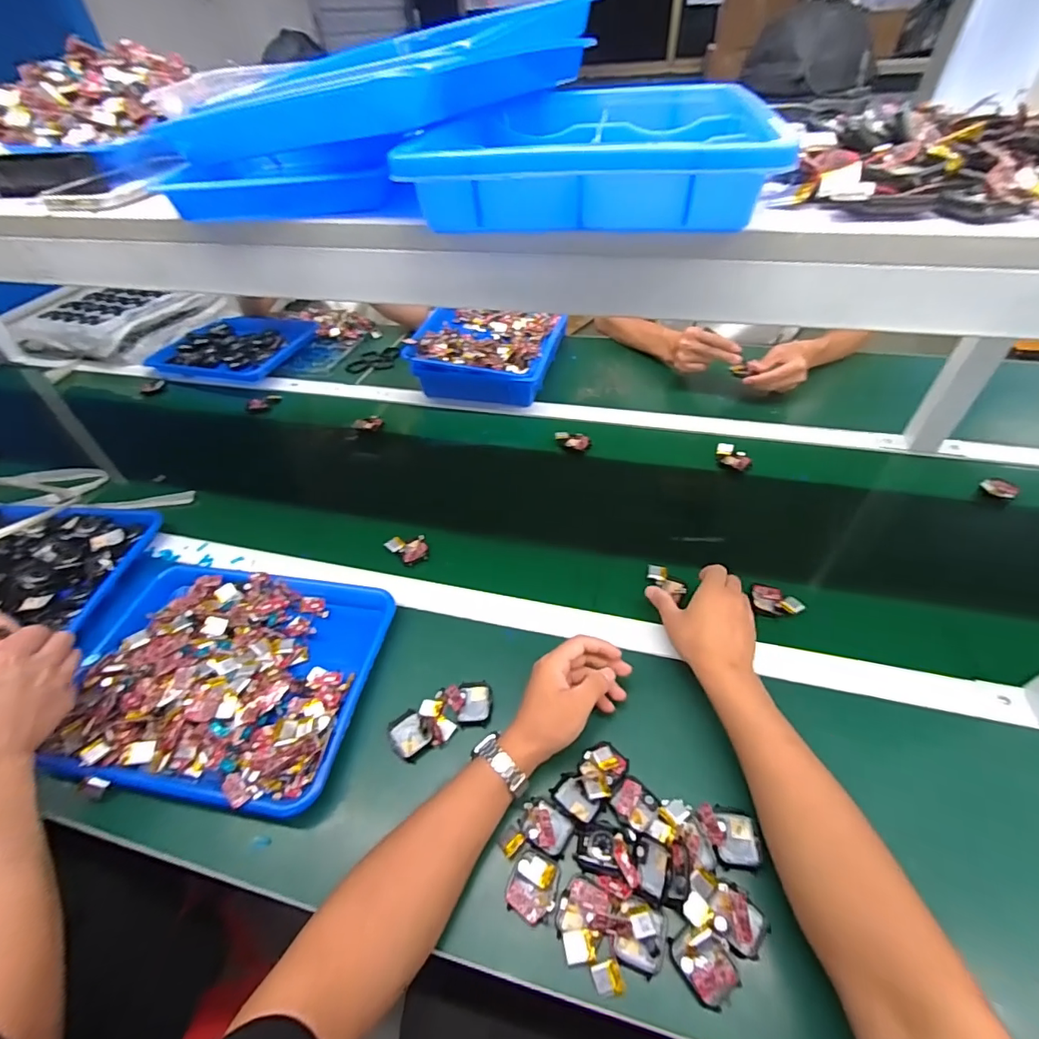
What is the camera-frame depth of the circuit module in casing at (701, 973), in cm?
37.2
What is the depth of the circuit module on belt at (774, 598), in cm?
59.2
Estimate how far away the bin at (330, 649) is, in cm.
55.5
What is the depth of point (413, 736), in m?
0.50
